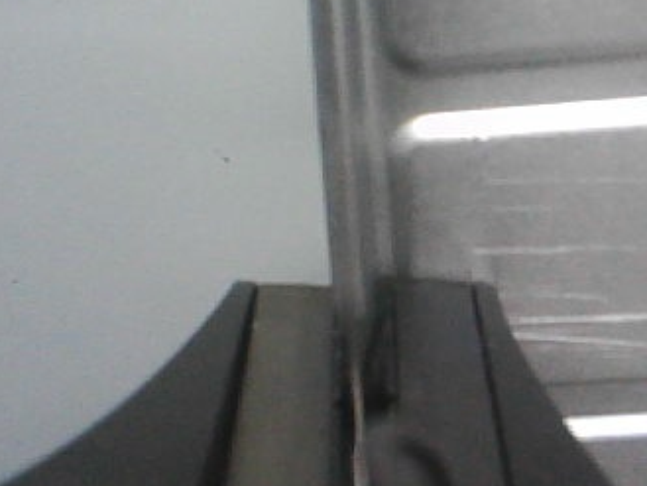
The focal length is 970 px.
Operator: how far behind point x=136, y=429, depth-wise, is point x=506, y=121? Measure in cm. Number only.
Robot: 4.2
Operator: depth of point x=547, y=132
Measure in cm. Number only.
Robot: 12.6
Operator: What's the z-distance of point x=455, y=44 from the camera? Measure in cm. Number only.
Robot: 12.1
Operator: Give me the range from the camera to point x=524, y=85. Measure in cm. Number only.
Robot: 12.4
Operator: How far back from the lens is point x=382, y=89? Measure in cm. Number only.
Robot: 12.2
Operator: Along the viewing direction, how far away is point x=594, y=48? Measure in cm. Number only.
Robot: 12.1
